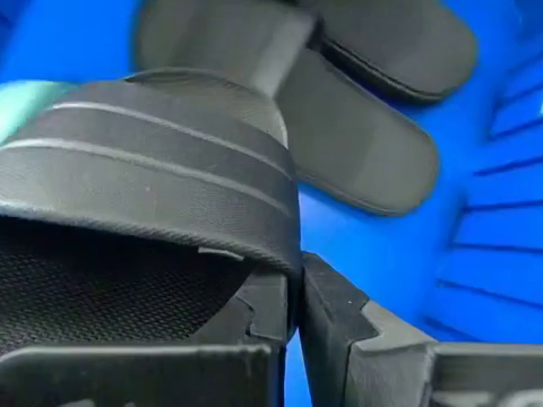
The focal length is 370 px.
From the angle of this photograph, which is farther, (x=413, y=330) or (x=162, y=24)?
(x=162, y=24)

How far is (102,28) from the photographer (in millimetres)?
284

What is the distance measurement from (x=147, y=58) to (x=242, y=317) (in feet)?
0.82

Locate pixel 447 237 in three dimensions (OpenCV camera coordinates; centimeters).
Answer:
(14.4, 2.8, 30.2)

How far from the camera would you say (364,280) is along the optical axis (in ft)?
0.97

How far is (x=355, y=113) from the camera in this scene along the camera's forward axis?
0.897 feet

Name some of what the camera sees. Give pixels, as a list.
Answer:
- black slide (114, 215)

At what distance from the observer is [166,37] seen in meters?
0.26

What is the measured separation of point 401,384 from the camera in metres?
0.04

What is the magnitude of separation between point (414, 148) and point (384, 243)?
0.258 feet

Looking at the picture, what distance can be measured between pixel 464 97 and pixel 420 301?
174mm

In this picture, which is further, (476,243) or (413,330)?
(476,243)

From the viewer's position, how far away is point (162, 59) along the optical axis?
0.859 ft

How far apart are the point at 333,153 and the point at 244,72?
0.09 meters

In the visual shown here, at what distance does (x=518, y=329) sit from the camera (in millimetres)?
215

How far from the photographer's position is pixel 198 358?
0.03 metres

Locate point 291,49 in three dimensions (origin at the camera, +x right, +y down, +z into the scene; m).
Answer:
(0.013, -0.099, 0.235)

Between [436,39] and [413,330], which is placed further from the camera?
[436,39]
